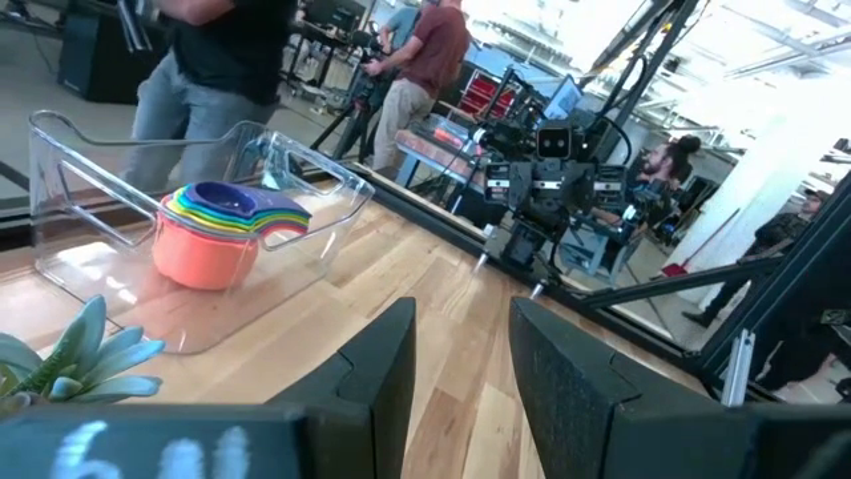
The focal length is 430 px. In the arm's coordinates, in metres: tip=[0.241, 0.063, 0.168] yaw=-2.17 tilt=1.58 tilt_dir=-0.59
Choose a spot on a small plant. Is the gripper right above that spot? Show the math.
Small plant: pixel (67, 378)
Where the gripper would land: below the image
Error right in the image ≈ -0.104 m
Error up in the image ≈ 0.022 m
Image right, in the arm's axes = (cos(yaw), sin(yaw)) = (cos(-2.17), sin(-2.17)) = (-0.564, -0.826)
Image up, in the arm's axes = (-sin(yaw), cos(yaw)) = (0.826, -0.564)
Move = error right × image right + error up × image up = -0.104 × (-0.564, -0.826) + 0.022 × (0.826, -0.564) = (0.077, 0.073) m
Goal = tip + move = (0.241, 0.063) + (0.077, 0.073) = (0.318, 0.136) m
Length of the move = √(0.077² + 0.073²) = 0.106 m
Lined up (within 0.02 m)? 0.106 ≥ 0.02, so no
